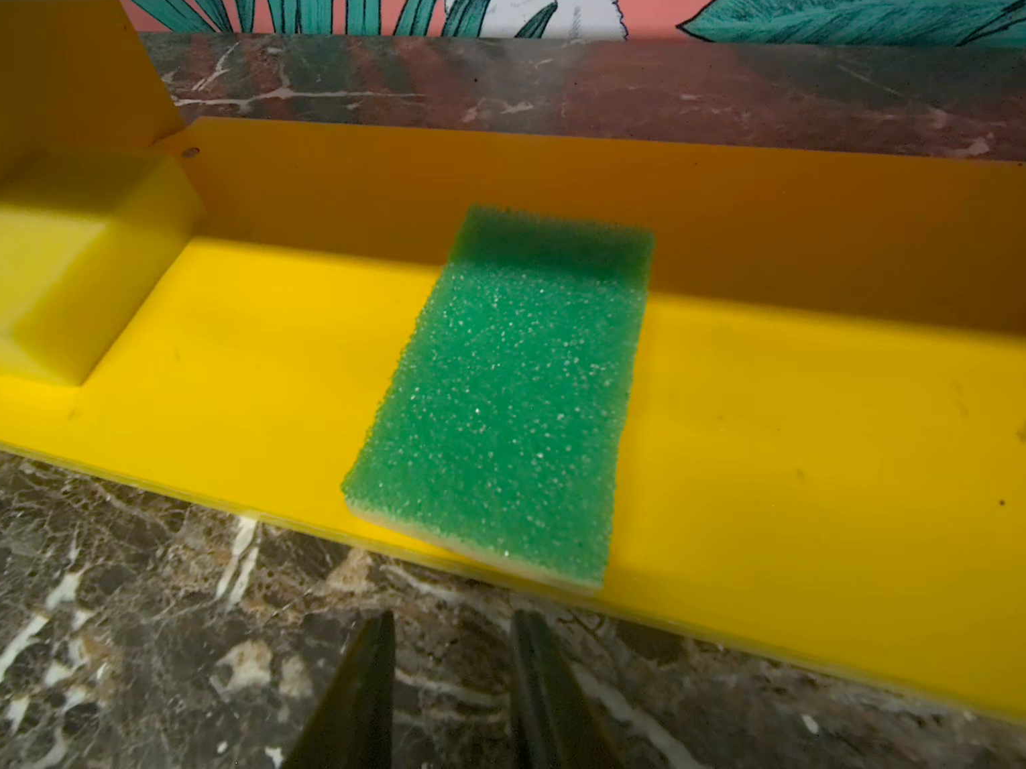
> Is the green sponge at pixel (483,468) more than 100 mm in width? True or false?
False.
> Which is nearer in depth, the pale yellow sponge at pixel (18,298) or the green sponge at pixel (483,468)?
green sponge
